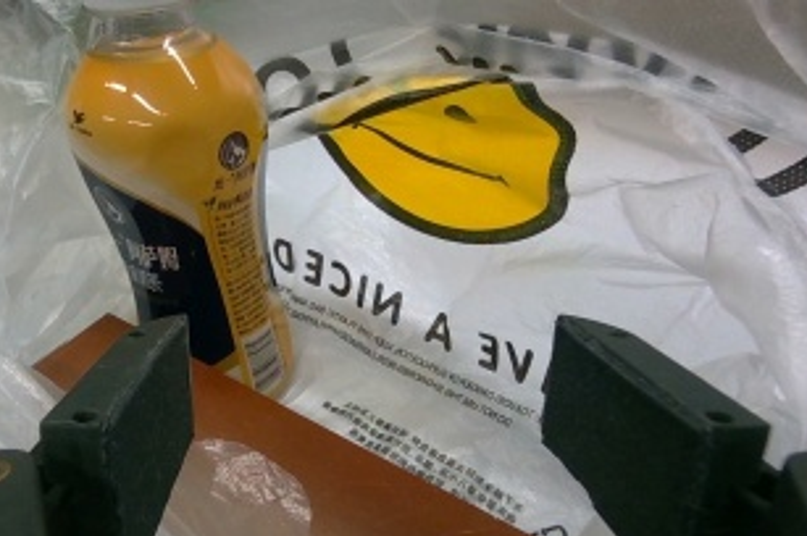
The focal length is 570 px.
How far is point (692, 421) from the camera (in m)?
0.07
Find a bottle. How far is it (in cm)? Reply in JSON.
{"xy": [164, 93], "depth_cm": 14.6}
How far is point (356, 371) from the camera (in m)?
0.24
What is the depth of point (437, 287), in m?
0.24
